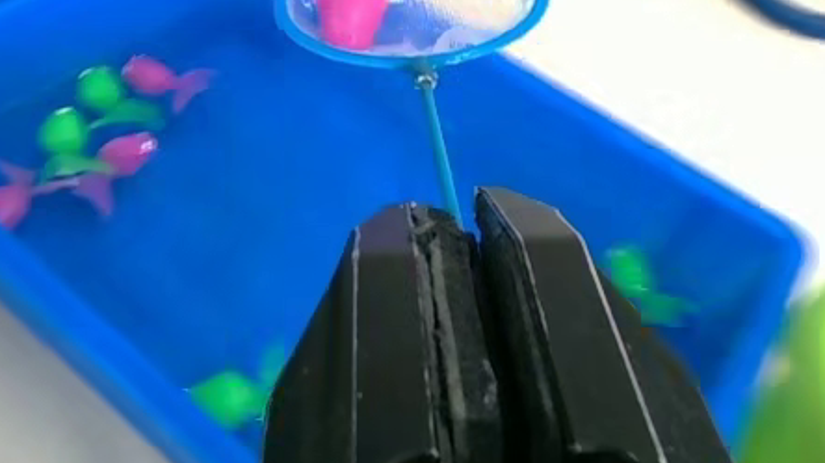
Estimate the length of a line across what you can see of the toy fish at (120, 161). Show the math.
Physical size ≈ 3.5 cm
Edges: (89, 201), (144, 132)
Apparent size = √((144 - 89)² + (201 - 132)²) = 88 px
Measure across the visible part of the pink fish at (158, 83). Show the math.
Physical size ≈ 3.4 cm
Edges: (122, 75), (198, 93)
Apparent size = √((198 - 122)² + (93 - 75)²) = 78 px
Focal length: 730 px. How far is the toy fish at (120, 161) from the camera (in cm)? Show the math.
Distance = focal length × physical size / apparent size = 730 × 3.5 / 88 = 29.0 cm
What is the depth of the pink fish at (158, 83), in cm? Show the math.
Distance = focal length × physical size / apparent size = 730 × 3.4 / 78 = 31.8 cm
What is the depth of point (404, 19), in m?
0.200
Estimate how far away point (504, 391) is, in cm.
6.8
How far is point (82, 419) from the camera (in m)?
0.247
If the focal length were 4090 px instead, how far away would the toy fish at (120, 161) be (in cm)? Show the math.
Distance = focal length × physical size / apparent size = 4090 × 3.5 / 88 = 162.7 cm
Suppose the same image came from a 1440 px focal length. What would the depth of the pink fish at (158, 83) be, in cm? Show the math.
Distance = focal length × physical size / apparent size = 1440 × 3.4 / 78 = 62.8 cm
